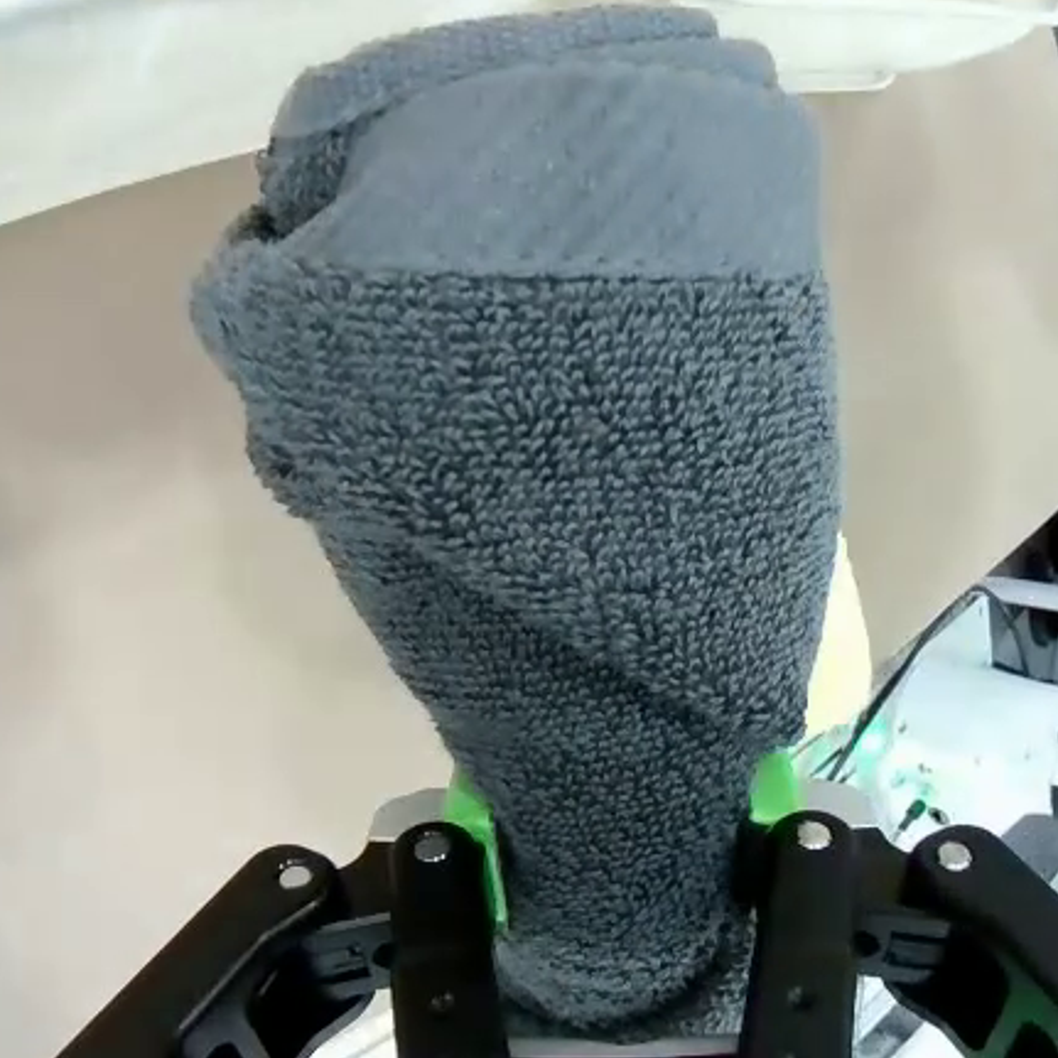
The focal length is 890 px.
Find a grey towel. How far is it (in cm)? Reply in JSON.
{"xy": [516, 308], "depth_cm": 7.9}
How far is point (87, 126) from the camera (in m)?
0.17
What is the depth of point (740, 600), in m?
0.10
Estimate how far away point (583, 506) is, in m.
0.09
